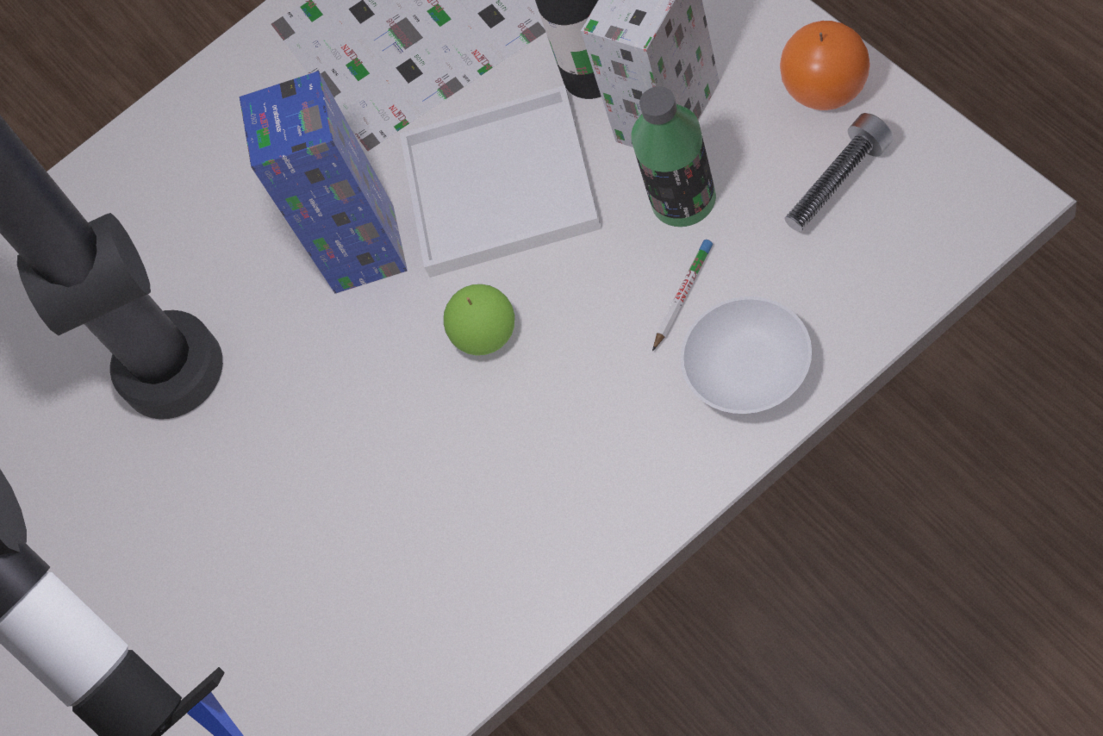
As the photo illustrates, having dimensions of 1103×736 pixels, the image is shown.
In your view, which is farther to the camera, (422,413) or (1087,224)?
(1087,224)

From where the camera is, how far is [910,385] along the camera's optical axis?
223.0cm

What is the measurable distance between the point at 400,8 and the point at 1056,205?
689 mm

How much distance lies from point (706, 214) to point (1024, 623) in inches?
31.43

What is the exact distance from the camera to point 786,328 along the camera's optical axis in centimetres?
147.7

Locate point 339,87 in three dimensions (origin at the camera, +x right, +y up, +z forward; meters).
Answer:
(-0.213, 0.283, 1.720)

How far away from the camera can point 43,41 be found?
2836 mm

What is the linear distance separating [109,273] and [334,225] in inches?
8.21

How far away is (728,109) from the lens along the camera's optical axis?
160.9 cm

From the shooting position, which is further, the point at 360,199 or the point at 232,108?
the point at 232,108

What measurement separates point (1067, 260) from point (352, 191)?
3.807 feet

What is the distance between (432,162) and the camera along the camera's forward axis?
1.651m

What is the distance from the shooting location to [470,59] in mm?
1701

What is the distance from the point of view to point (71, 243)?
1.376 meters

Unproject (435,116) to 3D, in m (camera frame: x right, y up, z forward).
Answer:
(-0.114, 0.247, 1.679)

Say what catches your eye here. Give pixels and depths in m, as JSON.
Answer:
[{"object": "bolt", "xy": [861, 145], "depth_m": 1.528}, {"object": "box", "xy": [649, 56], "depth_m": 1.456}]

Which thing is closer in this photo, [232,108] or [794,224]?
[794,224]

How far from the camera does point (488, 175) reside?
163.0 cm
